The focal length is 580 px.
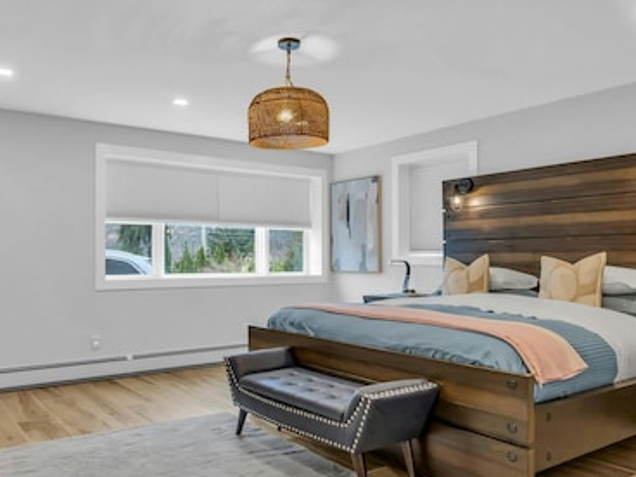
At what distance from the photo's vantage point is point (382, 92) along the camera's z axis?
4532mm

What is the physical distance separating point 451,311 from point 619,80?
2.16 meters

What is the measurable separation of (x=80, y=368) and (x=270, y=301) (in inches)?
84.7

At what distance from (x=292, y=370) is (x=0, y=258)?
285cm

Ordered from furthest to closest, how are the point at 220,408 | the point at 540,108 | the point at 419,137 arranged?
the point at 419,137, the point at 540,108, the point at 220,408

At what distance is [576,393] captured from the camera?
110 inches

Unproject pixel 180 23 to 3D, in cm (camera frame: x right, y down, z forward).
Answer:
(-75, -117, 318)

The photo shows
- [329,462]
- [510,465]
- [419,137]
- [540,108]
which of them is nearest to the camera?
[510,465]

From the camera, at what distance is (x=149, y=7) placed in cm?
298

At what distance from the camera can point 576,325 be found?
3.17 m

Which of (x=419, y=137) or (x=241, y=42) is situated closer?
(x=241, y=42)

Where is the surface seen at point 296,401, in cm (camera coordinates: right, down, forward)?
(-11, 83, 292)

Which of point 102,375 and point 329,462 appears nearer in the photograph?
point 329,462

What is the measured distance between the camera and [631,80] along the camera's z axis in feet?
14.3

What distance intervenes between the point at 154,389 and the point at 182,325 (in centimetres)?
102

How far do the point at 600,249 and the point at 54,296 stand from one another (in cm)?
450

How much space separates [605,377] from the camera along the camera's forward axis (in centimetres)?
298

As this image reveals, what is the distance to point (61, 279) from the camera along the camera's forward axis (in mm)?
5082

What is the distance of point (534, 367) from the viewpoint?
2551mm

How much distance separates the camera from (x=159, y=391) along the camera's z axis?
4788 millimetres

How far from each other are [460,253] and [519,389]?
3.07 meters

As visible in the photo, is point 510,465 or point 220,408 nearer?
point 510,465

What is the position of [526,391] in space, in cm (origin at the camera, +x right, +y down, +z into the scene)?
(85, 63, 242)
